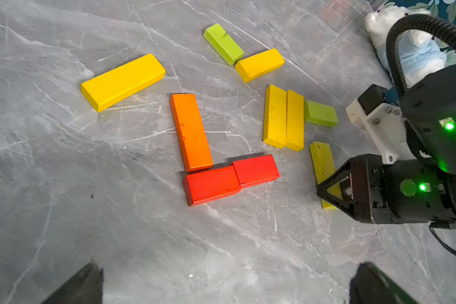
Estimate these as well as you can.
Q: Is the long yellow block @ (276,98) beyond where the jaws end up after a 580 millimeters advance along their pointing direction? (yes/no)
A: No.
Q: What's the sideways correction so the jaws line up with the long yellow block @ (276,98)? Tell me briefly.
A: Best guess: 63 millimeters right.
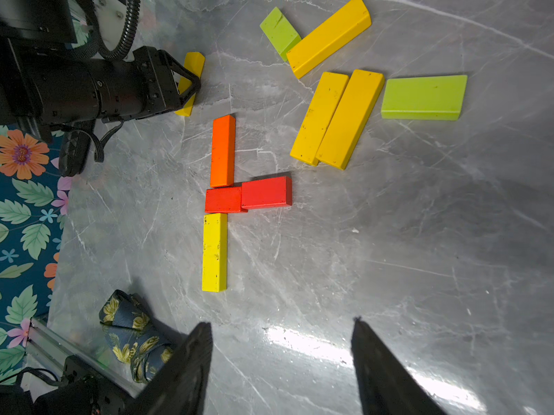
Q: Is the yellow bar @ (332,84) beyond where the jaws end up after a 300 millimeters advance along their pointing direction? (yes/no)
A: No.
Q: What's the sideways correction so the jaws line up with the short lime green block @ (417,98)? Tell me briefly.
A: Best guess: 123 millimeters right.
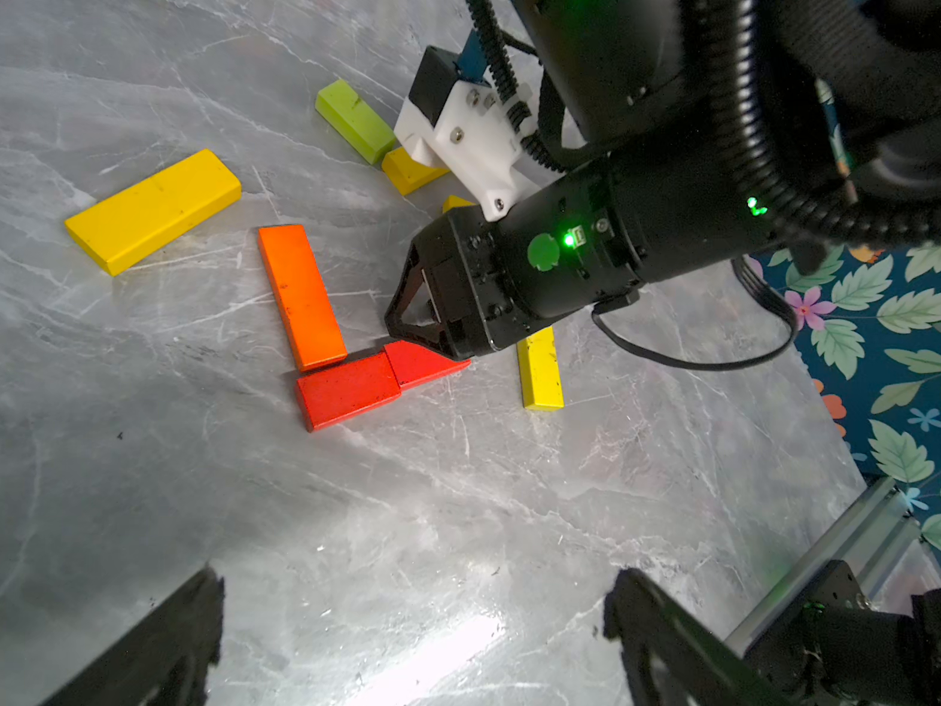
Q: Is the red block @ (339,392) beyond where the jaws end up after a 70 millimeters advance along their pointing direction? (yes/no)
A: Yes.
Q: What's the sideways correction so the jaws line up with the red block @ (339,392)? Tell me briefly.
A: Best guess: 52 millimeters left.
